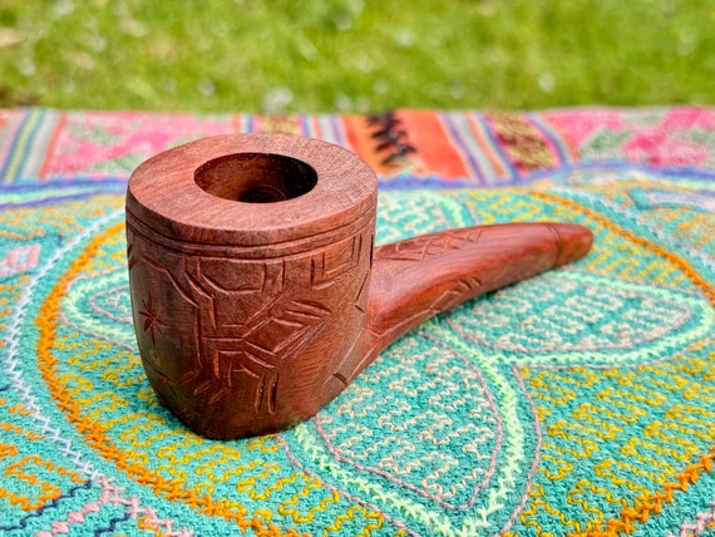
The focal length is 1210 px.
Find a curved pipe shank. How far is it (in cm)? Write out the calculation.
Position in the image: (453, 276)
Opposite edges: (335, 374), (581, 226)
Apparent span = √((581 − 335)² + (374 − 226)²) = 287 px
Real span ≈ 6.0 cm
Depth = focal length × real span / apparent span = 1210 × 6.0 / 287 = 25.3 cm
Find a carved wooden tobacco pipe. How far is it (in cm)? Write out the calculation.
Position in the image: (289, 277)
Opposite edges: (131, 289), (590, 244)
Apparent span = √((590 − 131)² + (289 − 244)²) = 461 px
Real span ≈ 7.9 cm
Depth = focal length × real span / apparent span = 1210 × 7.9 / 461 = 20.7 cm
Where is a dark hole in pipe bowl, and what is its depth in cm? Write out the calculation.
Position in the image: (256, 177)
Opposite edges: (193, 176), (316, 178)
Apparent span = √((316 − 193)² + (178 − 176)²) = 123 px
Real span ≈ 2.3 cm
Depth = focal length × real span / apparent span = 1210 × 2.3 / 123 = 22.6 cm
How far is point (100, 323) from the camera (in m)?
0.25
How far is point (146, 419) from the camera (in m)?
0.22
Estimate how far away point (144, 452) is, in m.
0.22
